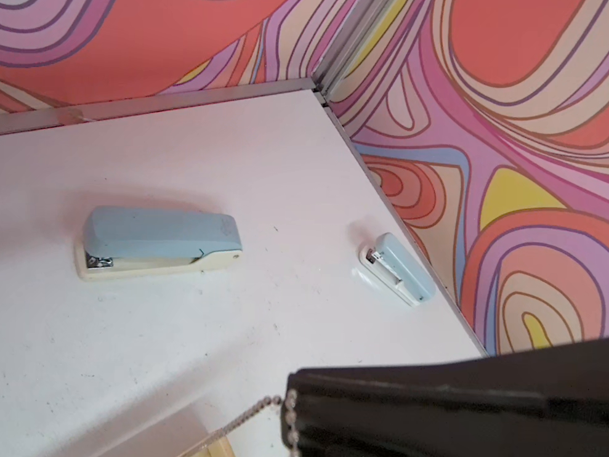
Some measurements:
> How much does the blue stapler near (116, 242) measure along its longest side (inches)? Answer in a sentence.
The longest side of the blue stapler near (116, 242) is approximately 5.6 in.
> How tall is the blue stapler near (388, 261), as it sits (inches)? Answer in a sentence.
The blue stapler near (388, 261) stands 1.9 in high.
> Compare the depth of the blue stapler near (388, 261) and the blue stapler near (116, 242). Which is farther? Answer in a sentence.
Comparing the blue stapler near (388, 261) with the blue stapler near (116, 242), the object at greater depth is the blue stapler near (388, 261).
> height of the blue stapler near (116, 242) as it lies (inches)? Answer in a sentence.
The blue stapler near (116, 242) stands 2.5 in high.
